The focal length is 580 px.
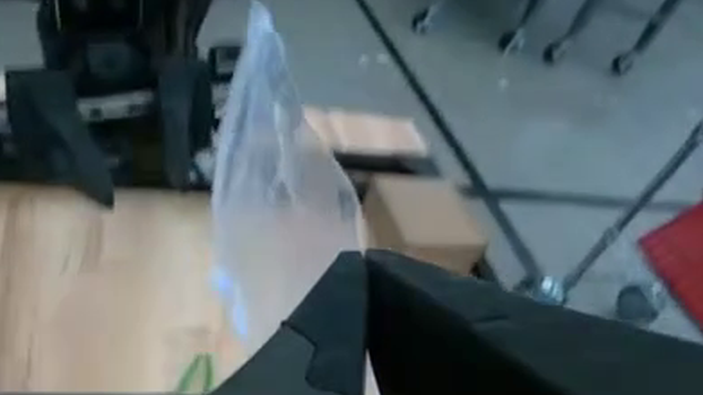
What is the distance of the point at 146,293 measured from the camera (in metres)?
0.52

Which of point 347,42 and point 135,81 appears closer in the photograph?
point 135,81

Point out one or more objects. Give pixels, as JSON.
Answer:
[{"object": "clear plastic bag", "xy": [275, 160]}]

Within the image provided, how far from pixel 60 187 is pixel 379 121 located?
46.1cm

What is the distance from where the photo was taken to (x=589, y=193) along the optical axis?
249.6 cm

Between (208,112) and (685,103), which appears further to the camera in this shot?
(685,103)

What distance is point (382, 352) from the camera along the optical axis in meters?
0.08

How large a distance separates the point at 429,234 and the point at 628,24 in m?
4.49

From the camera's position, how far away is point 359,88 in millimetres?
2518

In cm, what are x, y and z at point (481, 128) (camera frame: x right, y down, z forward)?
(57.4, -31.0, 262.6)

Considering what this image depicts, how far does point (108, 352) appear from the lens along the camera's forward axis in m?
0.47

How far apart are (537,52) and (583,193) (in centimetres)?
136.5

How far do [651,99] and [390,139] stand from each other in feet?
10.81

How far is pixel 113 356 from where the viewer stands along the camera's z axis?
46.5cm

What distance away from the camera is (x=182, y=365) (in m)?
0.48

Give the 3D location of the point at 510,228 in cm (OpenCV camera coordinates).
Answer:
(55.7, 10.9, 210.9)

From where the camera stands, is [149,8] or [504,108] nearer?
[149,8]

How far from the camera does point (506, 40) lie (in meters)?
3.44
